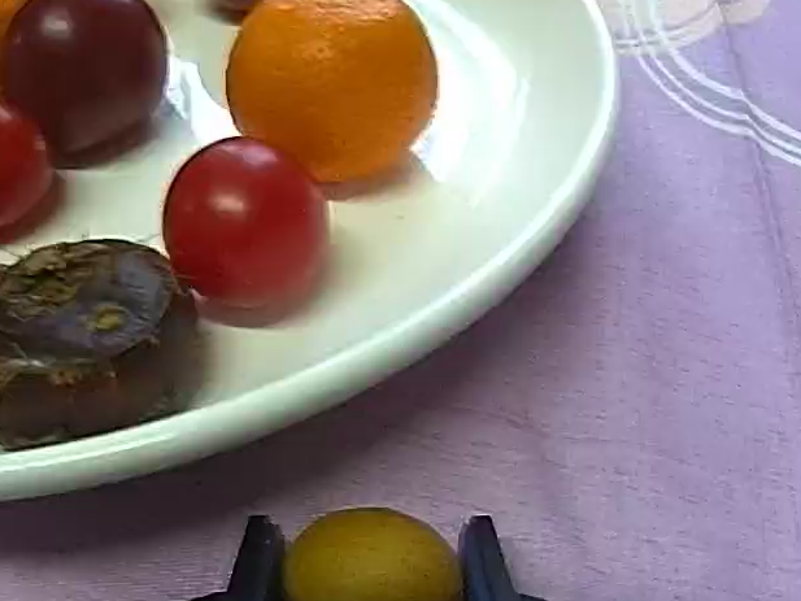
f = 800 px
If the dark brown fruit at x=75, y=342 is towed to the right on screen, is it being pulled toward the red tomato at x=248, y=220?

yes

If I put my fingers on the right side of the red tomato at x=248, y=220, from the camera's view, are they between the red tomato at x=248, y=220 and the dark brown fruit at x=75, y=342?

no

